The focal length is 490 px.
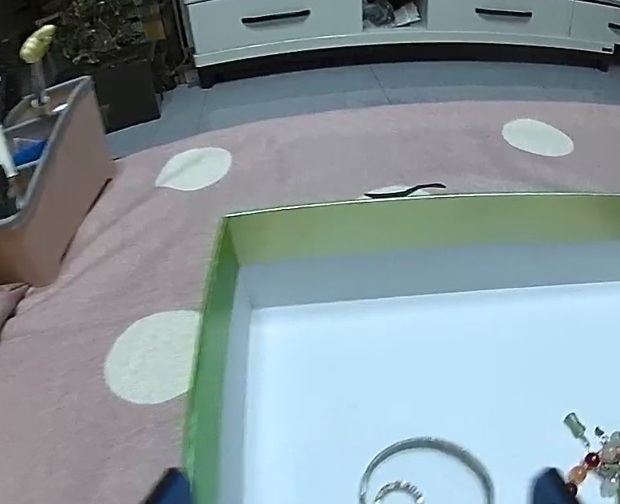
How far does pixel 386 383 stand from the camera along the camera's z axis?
0.245 meters

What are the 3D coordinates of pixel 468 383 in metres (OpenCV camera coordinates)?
(0.082, 0.067, 0.239)

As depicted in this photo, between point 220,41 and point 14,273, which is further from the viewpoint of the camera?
point 220,41

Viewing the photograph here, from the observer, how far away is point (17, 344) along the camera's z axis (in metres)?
0.299

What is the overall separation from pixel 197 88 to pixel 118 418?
67.64 inches

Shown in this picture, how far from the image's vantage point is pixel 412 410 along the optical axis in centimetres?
23.1

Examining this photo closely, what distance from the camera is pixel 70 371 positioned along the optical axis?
27.7 centimetres

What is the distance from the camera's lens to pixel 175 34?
1718mm

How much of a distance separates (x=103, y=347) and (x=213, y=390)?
134 millimetres

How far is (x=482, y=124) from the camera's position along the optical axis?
0.453m

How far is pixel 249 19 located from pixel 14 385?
5.198 ft

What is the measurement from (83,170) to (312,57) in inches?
59.37

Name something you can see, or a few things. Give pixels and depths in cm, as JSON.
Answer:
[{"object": "pink fuzzy cloth", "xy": [377, 147], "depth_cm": 42.6}]

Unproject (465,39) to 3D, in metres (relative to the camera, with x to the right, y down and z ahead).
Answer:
(0.554, -0.826, 1.672)

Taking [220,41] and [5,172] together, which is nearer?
[5,172]

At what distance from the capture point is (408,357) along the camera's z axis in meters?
0.255

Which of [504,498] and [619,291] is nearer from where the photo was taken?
[504,498]

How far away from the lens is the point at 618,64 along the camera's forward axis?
1.861m
